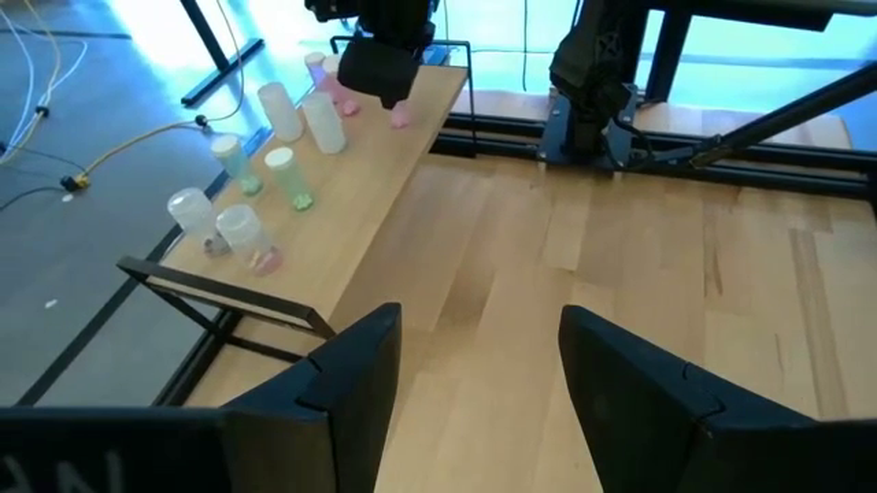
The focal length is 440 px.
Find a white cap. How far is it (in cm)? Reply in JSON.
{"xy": [281, 156], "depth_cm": 41.0}
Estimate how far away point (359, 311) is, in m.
0.539
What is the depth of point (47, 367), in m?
1.609
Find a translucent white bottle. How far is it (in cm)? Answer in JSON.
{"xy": [239, 225], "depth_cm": 36.5}
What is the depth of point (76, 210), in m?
2.167
